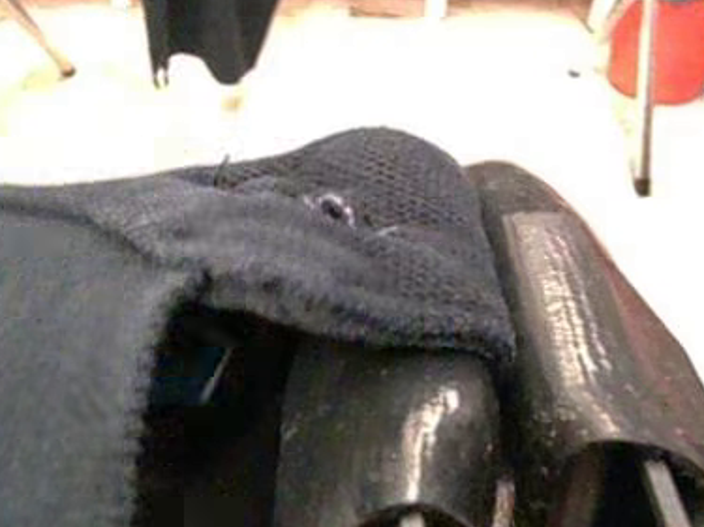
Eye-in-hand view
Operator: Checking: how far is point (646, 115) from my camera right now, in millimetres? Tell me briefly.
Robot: Along the camera's viewing axis, point (646, 115) is 1129 mm out.
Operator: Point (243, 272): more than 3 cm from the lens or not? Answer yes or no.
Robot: yes
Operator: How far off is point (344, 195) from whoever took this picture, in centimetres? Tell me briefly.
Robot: The range from the camera to point (344, 195) is 7.1 cm.
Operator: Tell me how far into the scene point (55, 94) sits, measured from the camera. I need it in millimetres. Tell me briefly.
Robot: From the viewpoint of this photo, point (55, 94) is 1335 mm away.
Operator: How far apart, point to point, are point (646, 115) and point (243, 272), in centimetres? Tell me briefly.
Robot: The estimated distance from point (243, 272) to point (646, 115) is 118.3 cm.
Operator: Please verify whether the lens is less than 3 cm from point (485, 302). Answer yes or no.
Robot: no
